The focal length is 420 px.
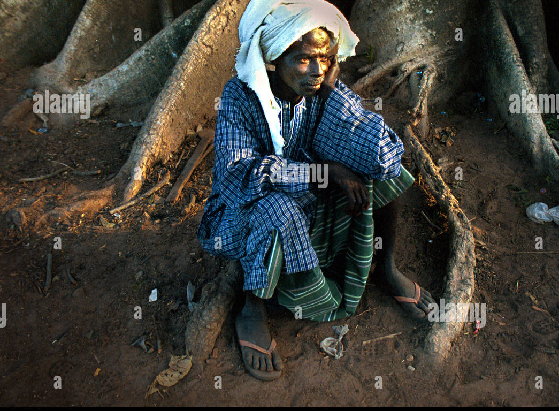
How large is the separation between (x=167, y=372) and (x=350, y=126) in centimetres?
180

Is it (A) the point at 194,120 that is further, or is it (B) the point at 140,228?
(A) the point at 194,120

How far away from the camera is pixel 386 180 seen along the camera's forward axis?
7.92 ft

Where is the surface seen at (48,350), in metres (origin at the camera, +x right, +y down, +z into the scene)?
(-1.41, 0.89, 2.62)

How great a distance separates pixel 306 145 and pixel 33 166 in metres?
2.87

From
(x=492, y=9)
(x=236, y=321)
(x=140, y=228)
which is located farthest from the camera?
(x=492, y=9)

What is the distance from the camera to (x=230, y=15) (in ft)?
13.8

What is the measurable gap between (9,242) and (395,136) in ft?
9.62

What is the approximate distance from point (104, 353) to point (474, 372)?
224 centimetres

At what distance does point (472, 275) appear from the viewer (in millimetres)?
2777

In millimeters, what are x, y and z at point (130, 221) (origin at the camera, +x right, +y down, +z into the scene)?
(-1222, 133, 3492)

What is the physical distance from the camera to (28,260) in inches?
123

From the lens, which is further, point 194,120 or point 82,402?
point 194,120

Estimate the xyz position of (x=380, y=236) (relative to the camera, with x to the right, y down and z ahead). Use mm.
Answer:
(660, 201, 2700)

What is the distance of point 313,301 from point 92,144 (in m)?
3.08

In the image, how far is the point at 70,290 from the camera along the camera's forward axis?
2972 millimetres

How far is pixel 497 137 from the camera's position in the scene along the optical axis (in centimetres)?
386

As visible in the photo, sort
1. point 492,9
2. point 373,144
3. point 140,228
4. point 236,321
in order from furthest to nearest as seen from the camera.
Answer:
point 492,9
point 140,228
point 236,321
point 373,144

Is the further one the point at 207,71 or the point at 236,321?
the point at 207,71

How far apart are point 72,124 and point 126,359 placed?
3001mm

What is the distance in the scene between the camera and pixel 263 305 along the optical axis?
2.66 metres

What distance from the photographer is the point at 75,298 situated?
2.92 meters

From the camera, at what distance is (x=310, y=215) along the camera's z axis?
8.10 ft
